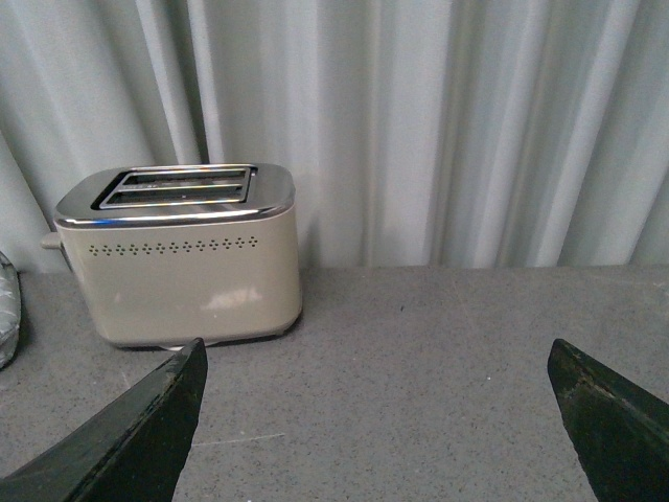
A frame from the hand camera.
> How broad is the toaster at (180, 251) in cm?
Around 23.8cm.
